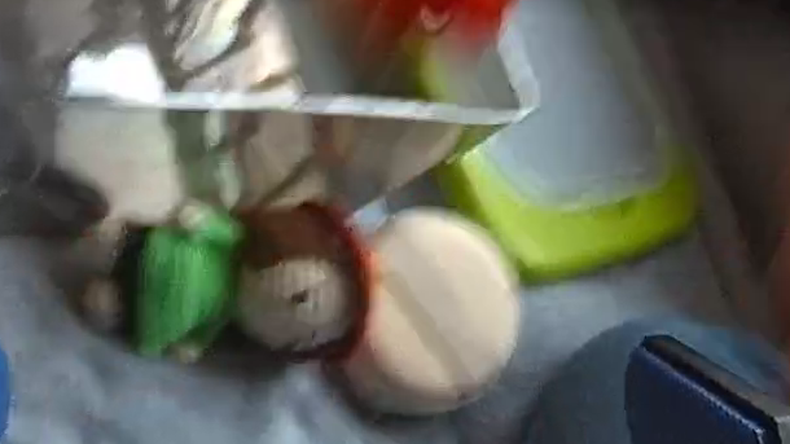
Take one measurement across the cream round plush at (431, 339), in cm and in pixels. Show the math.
True span ≈ 10.6 cm
Edge pixels: (415, 415), (459, 216)
Span in the image = √((459 − 415)² + (415 − 216)²) = 204 px
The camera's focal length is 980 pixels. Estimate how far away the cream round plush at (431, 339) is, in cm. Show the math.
Depth = focal length × true span ÷ span in the image = 980 × 10.6 ÷ 204 = 50.9 cm
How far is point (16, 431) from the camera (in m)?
0.380
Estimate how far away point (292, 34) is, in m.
0.574
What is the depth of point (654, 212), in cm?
61.6
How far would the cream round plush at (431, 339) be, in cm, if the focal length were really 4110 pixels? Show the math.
Depth = focal length × true span ÷ span in the image = 4110 × 10.6 ÷ 204 = 213.6 cm
